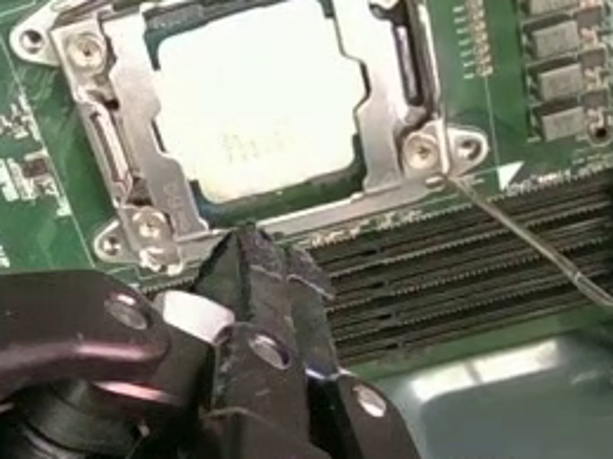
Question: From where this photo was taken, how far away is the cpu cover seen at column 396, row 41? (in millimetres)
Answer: 222 millimetres.

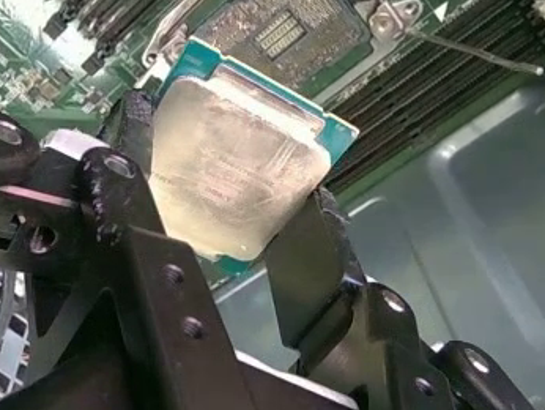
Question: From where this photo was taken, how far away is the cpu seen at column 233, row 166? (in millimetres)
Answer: 146 millimetres.

